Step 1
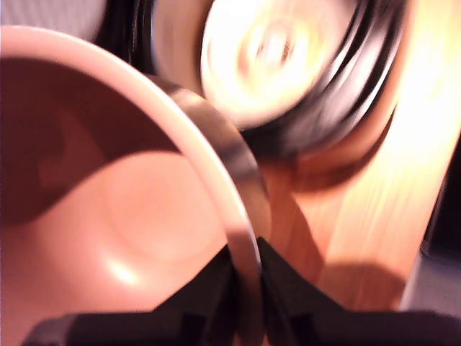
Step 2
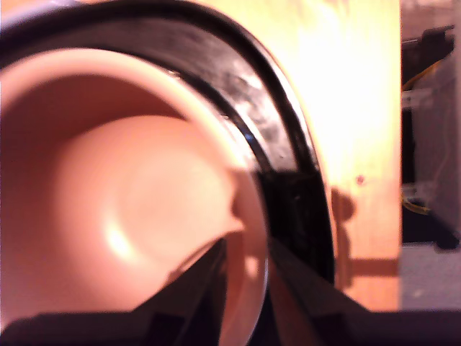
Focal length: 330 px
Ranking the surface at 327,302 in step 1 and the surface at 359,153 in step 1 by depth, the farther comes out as the surface at 359,153 in step 1.
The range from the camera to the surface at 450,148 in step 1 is 33 centimetres.
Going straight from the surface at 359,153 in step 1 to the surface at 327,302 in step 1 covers 31 centimetres.
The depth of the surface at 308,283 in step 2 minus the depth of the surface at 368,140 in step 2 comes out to -20 centimetres.
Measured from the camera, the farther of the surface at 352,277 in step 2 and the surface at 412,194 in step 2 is the surface at 412,194 in step 2.
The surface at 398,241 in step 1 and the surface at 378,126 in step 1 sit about 13 centimetres from each other.
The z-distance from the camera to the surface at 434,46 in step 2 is 80 centimetres.
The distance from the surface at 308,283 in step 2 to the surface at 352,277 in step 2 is 24 centimetres.
